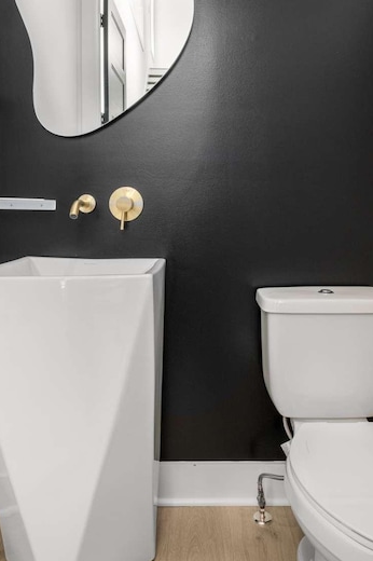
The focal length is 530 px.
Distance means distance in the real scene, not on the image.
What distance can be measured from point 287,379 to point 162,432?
0.50 meters

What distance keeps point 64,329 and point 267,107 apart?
95cm

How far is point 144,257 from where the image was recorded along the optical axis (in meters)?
1.68

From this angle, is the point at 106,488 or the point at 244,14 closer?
the point at 106,488

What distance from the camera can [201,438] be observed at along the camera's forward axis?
5.77ft

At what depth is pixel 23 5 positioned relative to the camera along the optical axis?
5.29 feet

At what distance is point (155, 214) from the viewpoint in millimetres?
1666

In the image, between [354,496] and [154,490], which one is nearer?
[354,496]

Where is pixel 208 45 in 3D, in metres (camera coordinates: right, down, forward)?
(0.07, -0.74, 1.60)

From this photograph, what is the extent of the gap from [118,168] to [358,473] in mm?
1080

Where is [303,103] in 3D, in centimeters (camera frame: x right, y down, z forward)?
(37, -56, 162)

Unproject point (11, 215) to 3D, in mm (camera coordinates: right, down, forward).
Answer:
(-562, -213, 1692)

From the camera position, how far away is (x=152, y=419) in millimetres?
1326

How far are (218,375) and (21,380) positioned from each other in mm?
716

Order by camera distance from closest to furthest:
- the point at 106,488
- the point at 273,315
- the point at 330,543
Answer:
1. the point at 330,543
2. the point at 106,488
3. the point at 273,315

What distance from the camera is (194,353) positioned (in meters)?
1.73

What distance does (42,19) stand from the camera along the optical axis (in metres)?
1.62

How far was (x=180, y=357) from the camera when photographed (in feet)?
5.68

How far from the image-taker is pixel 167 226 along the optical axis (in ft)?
5.48

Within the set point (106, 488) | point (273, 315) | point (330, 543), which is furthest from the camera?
point (273, 315)

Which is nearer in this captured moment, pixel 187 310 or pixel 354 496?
pixel 354 496

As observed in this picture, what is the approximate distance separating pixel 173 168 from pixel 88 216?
1.01 ft

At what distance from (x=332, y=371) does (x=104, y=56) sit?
1169 millimetres
